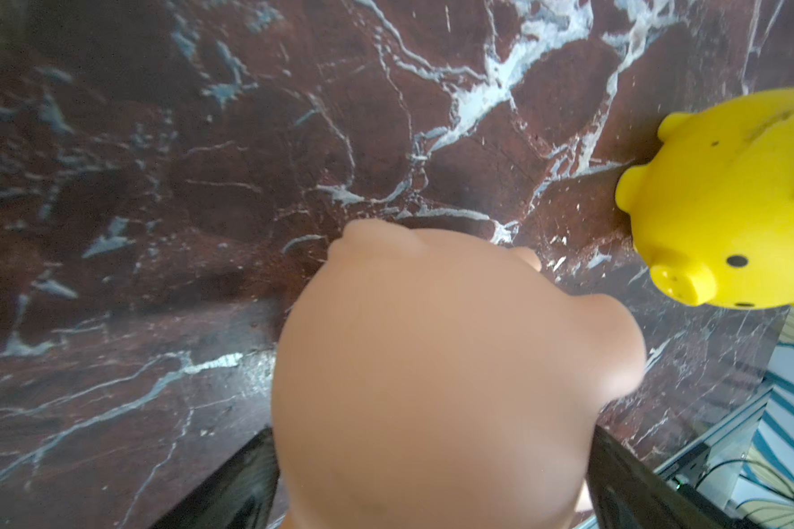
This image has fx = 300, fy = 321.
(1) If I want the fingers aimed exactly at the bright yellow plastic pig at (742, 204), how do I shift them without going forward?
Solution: 0.149 meters right; 0.049 meters up
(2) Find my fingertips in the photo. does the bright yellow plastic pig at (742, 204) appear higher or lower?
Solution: higher
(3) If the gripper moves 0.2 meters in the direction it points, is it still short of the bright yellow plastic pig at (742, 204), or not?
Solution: no
